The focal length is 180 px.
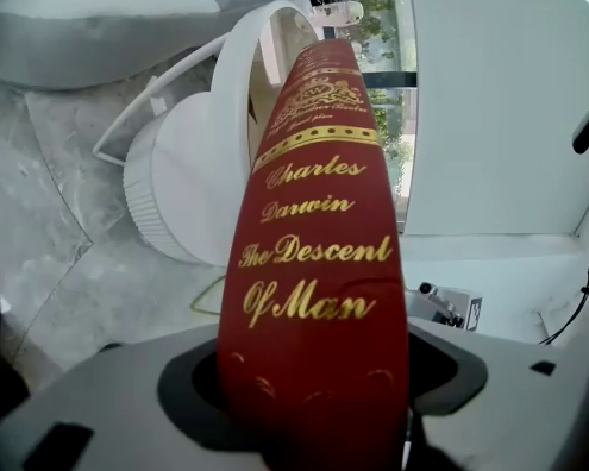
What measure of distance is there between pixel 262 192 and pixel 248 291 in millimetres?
49

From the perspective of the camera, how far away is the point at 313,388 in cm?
5.4

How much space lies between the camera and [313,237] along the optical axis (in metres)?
0.071

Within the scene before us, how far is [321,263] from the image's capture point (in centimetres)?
6.7

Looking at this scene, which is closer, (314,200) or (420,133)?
(314,200)

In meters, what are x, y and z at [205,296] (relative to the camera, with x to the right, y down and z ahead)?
(-0.299, 0.200, 0.568)

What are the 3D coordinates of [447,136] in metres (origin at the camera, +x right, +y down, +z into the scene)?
(0.699, -0.480, 0.590)

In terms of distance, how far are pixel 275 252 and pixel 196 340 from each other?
63 millimetres

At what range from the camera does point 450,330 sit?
0.063 m

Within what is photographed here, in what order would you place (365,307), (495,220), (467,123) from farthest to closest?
(495,220), (467,123), (365,307)

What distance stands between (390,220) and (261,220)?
5.9 centimetres

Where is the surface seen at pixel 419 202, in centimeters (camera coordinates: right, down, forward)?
(70.0, -19.0, 85.6)

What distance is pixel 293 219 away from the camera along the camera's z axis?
0.251ft

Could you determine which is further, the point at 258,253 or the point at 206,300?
the point at 206,300

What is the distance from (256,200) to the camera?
93 millimetres

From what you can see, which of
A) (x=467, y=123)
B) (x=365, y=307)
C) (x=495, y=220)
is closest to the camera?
(x=365, y=307)

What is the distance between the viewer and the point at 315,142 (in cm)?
8.8

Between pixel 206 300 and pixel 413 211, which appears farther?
pixel 413 211

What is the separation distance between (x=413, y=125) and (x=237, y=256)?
1.032 m

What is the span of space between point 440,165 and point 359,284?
3.331 ft

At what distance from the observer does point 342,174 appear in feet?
0.258

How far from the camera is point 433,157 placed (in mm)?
679
